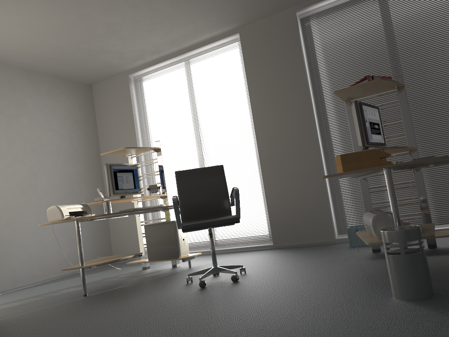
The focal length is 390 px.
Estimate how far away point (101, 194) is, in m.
4.20
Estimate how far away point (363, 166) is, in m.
2.55
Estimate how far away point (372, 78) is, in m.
3.44
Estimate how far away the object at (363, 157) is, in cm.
258.1
